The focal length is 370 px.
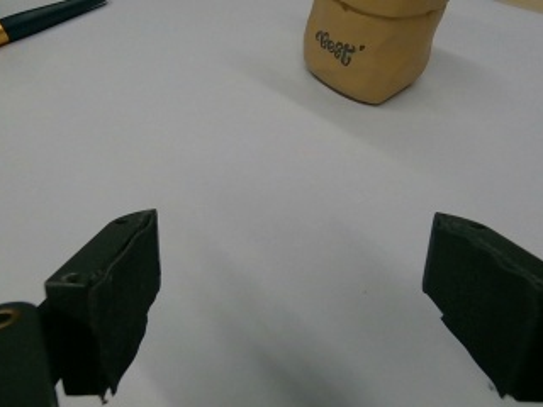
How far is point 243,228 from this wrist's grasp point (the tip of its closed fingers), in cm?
7.7

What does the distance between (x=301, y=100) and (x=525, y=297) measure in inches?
7.96

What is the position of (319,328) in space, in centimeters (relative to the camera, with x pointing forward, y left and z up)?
(15.6, -2.0, -5.3)

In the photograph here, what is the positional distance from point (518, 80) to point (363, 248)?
18.8cm

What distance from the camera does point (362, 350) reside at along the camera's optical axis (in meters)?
0.151

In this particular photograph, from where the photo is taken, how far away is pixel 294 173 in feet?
0.687

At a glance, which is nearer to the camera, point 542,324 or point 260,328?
point 542,324

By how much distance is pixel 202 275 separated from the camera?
0.562ft

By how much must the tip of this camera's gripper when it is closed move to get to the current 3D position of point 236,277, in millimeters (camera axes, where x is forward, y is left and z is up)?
(58, 20, -28)

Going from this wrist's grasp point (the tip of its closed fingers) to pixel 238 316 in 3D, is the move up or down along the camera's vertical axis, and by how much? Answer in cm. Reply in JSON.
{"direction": "down", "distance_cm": 4.3}

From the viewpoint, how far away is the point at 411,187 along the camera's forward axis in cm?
20.3

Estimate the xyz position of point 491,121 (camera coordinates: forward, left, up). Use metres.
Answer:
(0.237, -0.138, 0.052)

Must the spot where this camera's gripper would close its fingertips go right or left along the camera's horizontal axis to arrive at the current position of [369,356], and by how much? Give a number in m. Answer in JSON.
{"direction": "right", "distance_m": 0.035}

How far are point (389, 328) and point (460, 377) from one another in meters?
0.030

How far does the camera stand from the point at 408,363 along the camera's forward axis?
0.148 metres

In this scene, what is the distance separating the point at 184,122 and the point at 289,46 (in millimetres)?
114

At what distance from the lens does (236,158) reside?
0.217 m

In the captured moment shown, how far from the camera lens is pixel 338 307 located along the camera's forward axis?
0.530 ft

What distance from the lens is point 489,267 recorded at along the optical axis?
78mm

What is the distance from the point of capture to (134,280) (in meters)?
0.080

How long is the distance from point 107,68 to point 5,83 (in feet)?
0.255

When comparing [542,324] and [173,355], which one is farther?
[173,355]

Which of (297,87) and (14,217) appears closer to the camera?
(14,217)

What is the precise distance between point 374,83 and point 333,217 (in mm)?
97

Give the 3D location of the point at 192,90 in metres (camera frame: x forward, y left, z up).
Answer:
(0.259, 0.056, 0.080)

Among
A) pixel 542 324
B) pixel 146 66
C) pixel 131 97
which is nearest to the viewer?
pixel 542 324

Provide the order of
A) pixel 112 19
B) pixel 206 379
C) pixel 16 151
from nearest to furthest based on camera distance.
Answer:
pixel 206 379, pixel 16 151, pixel 112 19
